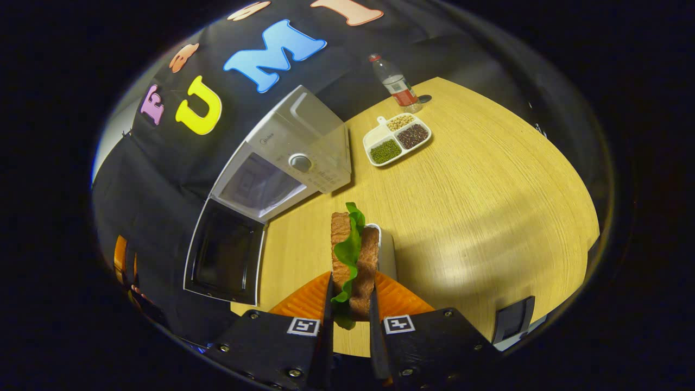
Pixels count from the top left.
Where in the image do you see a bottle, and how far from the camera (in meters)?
(395,82), 0.319 m
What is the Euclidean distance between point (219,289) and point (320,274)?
about 0.354 m
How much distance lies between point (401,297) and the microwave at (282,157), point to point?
about 0.316 m
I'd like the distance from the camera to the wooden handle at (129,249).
I can't spot any wooden handle.
